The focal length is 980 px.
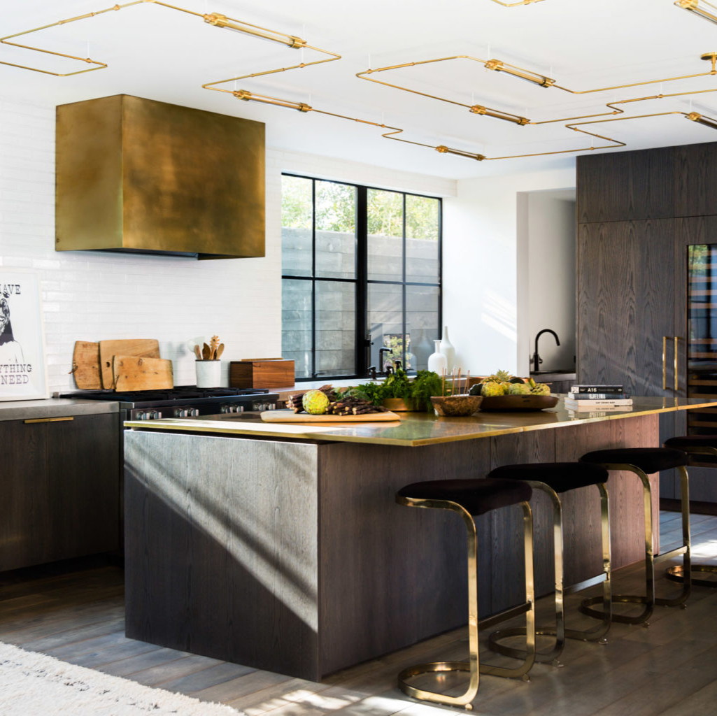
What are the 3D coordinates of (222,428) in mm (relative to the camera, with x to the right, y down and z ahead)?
(-525, 273, 3770)

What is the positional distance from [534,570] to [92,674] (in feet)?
7.16

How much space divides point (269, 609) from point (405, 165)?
541 centimetres

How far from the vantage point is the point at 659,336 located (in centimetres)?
762

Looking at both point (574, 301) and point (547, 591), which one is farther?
point (574, 301)

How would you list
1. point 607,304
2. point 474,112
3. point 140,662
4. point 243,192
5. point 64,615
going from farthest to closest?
1. point 607,304
2. point 243,192
3. point 474,112
4. point 64,615
5. point 140,662

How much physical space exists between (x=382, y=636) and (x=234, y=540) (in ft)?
2.25

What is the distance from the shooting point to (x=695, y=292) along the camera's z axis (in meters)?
7.46

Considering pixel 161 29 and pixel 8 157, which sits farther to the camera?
pixel 8 157

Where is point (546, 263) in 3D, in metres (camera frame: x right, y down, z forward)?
(1.83, -0.92, 9.55)

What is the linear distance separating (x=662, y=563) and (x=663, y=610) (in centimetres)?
106

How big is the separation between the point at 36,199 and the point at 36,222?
0.45 ft

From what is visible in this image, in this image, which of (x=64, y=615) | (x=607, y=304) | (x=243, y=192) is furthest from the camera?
(x=607, y=304)

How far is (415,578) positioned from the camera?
13.1 feet

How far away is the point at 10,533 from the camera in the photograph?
199 inches

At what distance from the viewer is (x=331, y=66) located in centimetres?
518

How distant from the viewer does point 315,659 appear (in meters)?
3.51

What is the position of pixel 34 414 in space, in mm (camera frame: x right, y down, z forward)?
(-1709, 297, 5168)

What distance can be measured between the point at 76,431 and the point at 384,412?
2.06 meters

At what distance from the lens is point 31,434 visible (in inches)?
203

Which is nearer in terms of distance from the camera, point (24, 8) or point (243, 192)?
point (24, 8)

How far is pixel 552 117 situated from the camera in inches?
254

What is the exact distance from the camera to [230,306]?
23.4ft
